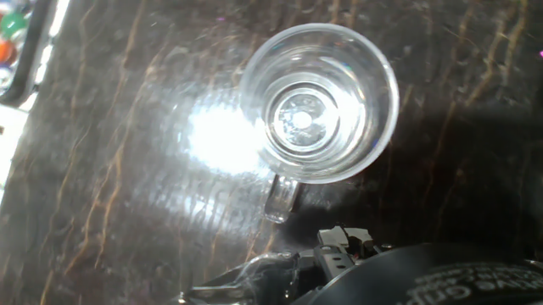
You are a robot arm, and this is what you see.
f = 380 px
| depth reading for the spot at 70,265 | 0.348 m. |
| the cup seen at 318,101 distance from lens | 0.343 m. |
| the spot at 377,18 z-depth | 0.346 m. |
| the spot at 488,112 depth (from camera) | 0.346 m. |
